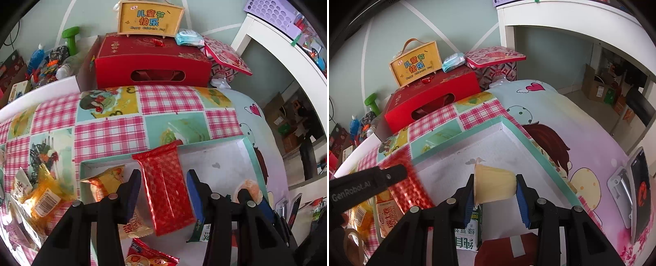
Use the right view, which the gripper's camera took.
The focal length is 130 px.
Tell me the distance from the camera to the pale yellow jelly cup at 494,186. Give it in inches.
It's about 4.2 in away.
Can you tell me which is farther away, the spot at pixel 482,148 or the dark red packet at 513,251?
The spot at pixel 482,148 is further away.
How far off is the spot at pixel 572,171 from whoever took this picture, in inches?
6.2 in from the camera.
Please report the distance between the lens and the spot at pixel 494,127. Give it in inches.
Roughly 8.4 in.
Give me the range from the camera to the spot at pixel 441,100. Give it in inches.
About 13.8 in.
